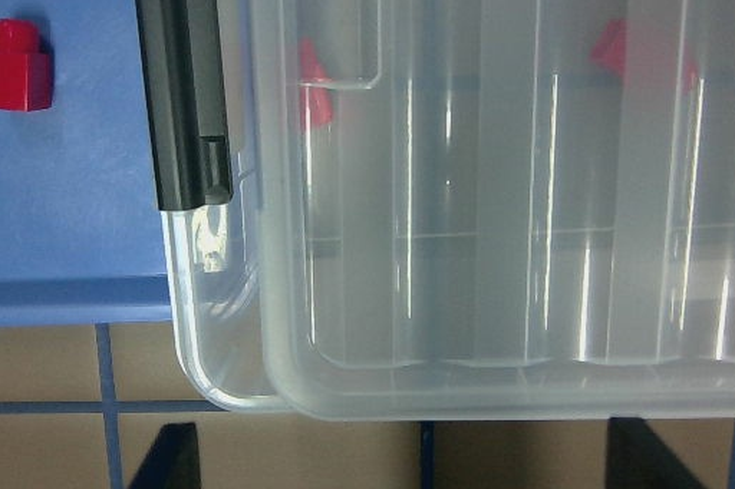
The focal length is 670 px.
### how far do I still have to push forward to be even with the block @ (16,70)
0.270 metres

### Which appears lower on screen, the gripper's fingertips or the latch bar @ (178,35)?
the gripper's fingertips

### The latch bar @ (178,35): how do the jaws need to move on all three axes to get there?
left: 0.083 metres, then up: 0.110 metres, then forward: 0.127 metres

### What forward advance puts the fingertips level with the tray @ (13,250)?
0.309 metres

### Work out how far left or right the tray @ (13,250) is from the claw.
left: 0.251 metres

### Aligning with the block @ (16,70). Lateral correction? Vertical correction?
left: 0.222 metres, then up: 0.106 metres

